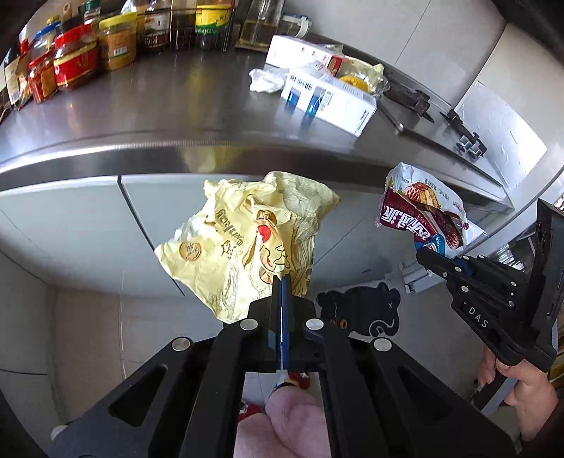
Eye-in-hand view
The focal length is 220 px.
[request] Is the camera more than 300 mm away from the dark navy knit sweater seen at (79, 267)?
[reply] I don't see any dark navy knit sweater in this image.
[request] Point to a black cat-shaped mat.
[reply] (363, 310)
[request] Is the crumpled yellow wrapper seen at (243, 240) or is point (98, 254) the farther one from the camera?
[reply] Point (98, 254)
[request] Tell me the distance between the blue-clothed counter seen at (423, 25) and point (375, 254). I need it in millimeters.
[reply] This photo doesn't show any blue-clothed counter.
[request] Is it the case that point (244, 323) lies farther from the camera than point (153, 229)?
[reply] No
